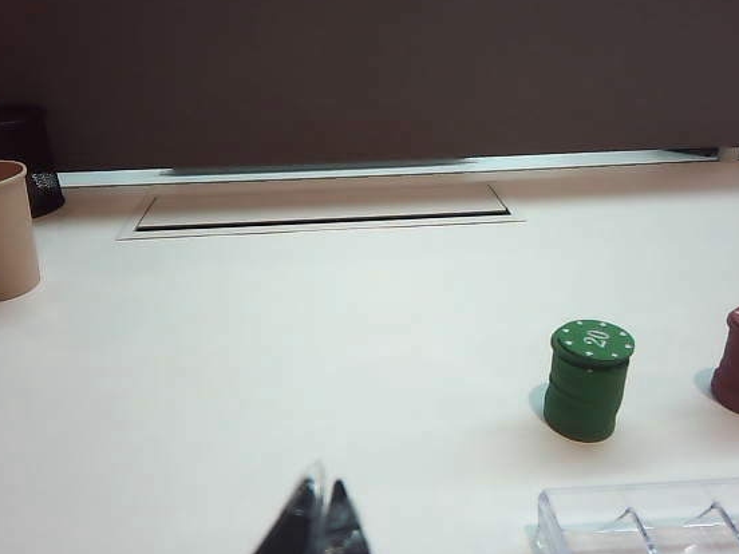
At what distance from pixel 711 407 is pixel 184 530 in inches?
11.63

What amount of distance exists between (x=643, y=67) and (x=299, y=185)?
0.409 metres

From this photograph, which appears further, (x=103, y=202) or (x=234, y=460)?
(x=103, y=202)

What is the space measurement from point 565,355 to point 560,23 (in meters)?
0.460

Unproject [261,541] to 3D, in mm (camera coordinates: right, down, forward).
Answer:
(-48, 119, 279)

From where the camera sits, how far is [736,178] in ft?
2.293

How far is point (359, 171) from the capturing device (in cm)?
73.3

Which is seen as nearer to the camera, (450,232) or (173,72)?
(450,232)

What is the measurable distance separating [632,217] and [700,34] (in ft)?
0.779

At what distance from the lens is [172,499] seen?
30.5cm

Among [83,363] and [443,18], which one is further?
[443,18]

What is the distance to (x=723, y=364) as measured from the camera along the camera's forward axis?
0.354 m

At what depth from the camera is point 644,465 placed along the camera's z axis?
1.043ft

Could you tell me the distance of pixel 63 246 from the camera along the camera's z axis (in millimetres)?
567

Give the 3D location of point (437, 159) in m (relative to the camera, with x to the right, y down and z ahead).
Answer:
(0.084, -0.145, 0.747)

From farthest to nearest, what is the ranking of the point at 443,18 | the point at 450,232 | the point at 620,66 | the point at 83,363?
the point at 620,66
the point at 443,18
the point at 450,232
the point at 83,363

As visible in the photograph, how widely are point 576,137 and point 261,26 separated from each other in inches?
14.79

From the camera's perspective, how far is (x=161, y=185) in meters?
0.712

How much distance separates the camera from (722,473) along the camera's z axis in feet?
1.024

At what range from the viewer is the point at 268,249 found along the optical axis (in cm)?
55.4

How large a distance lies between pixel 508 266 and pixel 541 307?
0.223 feet

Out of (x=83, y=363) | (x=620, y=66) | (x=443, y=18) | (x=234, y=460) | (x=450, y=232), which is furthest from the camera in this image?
(x=620, y=66)

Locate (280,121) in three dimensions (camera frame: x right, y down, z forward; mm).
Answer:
(-98, -173, 670)
